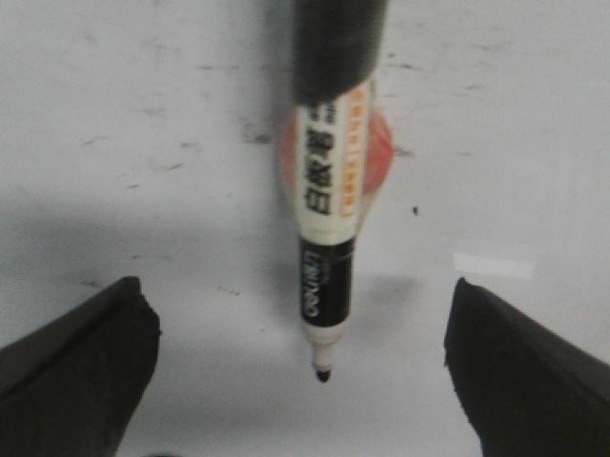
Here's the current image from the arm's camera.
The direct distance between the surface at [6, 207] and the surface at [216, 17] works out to 0.09 m.
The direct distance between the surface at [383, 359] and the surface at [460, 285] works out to 0.07 m.
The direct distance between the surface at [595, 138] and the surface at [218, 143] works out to 0.10 m.
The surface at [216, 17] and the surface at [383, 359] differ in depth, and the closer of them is the surface at [216, 17].
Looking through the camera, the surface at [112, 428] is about 0.10 m away.
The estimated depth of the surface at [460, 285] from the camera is 0.12 m.
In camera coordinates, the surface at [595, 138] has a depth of 0.13 m.
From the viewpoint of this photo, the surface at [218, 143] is 0.13 m away.
